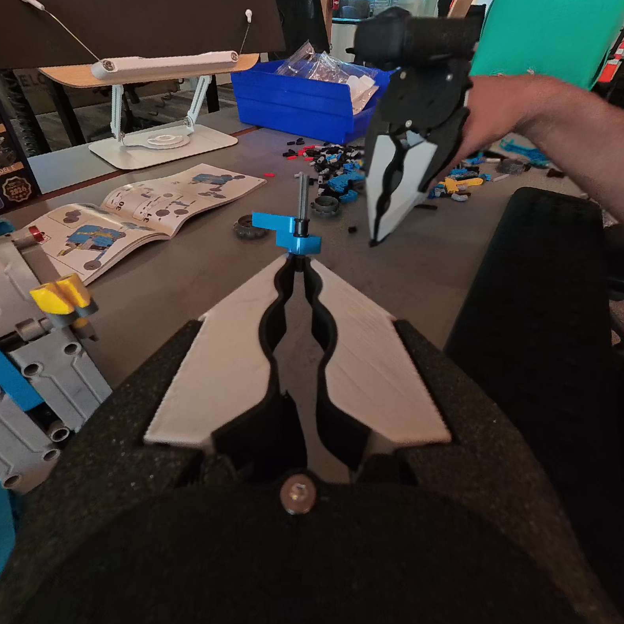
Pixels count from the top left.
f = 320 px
Prompt: How much deeper does point x=401, y=112 sit in the image than point x=408, y=529?
Response: Approximately 229 millimeters.

Prompt: Depth check: which is nearer the camera, point x=380, y=326 or point x=156, y=338?
Response: Point x=380, y=326.

Prompt: Compute the depth difference, point x=125, y=151 minus point x=613, y=391.
Response: Approximately 303 millimeters.

Prompt: Checking: how far is point x=556, y=369 from point x=401, y=112?
Response: Approximately 242 millimeters.

Prompt: i need the depth for point x=556, y=369
Response: Approximately 219 millimeters.

